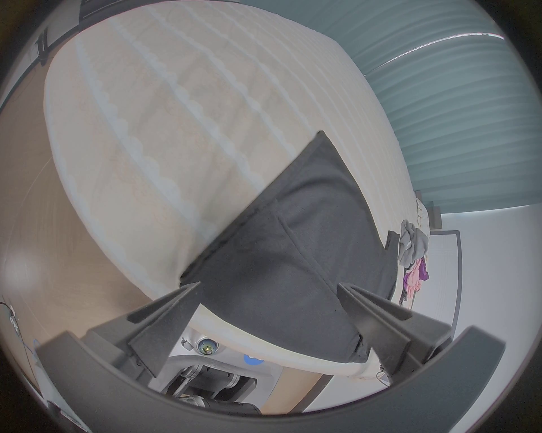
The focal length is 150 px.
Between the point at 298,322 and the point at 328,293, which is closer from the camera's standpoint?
the point at 298,322

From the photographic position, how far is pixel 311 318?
0.196m

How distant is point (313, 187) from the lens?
21.0 cm

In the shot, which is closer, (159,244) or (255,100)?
(159,244)

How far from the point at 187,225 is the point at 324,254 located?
0.191 metres

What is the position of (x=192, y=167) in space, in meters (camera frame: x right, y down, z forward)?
(-0.076, -0.049, 0.130)

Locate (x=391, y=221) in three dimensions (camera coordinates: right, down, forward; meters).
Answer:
(0.435, 0.020, 0.432)

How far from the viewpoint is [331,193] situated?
0.231m

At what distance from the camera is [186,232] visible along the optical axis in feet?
0.409

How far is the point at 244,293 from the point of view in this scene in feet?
0.476

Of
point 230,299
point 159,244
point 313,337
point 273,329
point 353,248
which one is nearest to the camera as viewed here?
point 159,244

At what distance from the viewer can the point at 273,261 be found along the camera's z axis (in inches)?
6.57

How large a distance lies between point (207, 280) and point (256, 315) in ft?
0.237

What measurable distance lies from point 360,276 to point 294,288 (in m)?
0.200

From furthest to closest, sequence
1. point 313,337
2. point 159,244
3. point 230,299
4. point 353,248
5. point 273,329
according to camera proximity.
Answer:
point 353,248, point 313,337, point 273,329, point 230,299, point 159,244

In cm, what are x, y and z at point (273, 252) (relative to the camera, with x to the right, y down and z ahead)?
(0.4, 4.2, 16.7)

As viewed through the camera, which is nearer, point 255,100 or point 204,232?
point 204,232

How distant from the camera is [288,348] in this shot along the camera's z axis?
17.5cm

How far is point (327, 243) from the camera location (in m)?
0.219

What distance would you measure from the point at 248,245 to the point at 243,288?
46 mm

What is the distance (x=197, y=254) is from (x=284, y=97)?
0.861ft

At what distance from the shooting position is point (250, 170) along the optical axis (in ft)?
0.537

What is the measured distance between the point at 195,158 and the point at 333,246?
230 millimetres
